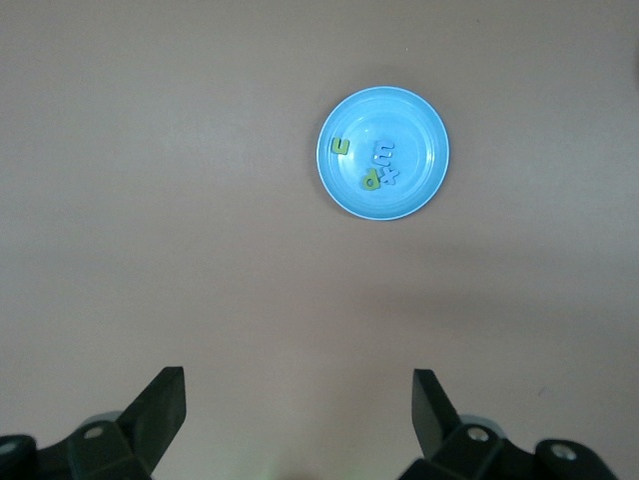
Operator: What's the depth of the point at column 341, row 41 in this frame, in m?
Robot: 0.590 m, roughly.
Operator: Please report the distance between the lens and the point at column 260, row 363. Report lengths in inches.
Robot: The camera is 26.7 in from the point at column 260, row 363.
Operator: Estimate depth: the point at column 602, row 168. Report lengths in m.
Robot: Around 0.592 m.
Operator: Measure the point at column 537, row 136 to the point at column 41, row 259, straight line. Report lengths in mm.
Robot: approx 852 mm
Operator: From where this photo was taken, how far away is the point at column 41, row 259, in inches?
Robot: Estimated at 26.5 in.
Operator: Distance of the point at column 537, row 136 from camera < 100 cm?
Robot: Yes
